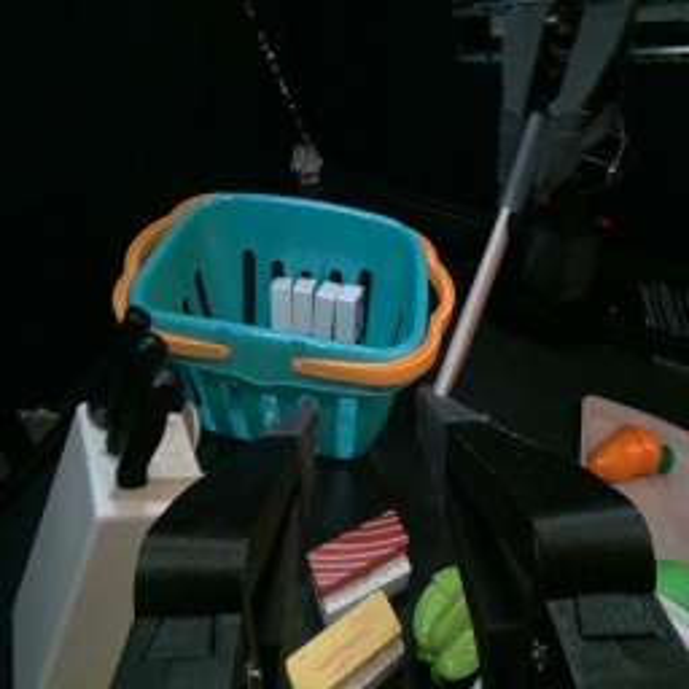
- In this picture, how far from the camera is pixel (302, 114)?
[a] 23.2 inches [b] 12.6 inches
- [a] 23.2 inches
- Checking: how far is pixel (644, 316) from my camera right now?
[a] 12.9 inches [b] 8.4 inches [c] 5.4 inches [d] 20.0 inches
- [d] 20.0 inches
- Is pixel (302, 663) nearer the camera than pixel (138, 160) is?
[a] No [b] Yes
- [b] Yes
- Which has the larger depth value, pixel (195, 348) or pixel (480, 165)?
[a] pixel (195, 348) [b] pixel (480, 165)
- [b] pixel (480, 165)
- How far off is pixel (138, 160) from pixel (302, 663)?
[a] 132.3 inches [b] 27.9 inches [c] 12.8 inches [d] 60.8 inches
- [c] 12.8 inches
- Estimate the camera's range to pixel (106, 604).
[a] 22.6 inches [b] 39.2 inches [c] 13.1 inches [d] 7.5 inches
- [d] 7.5 inches
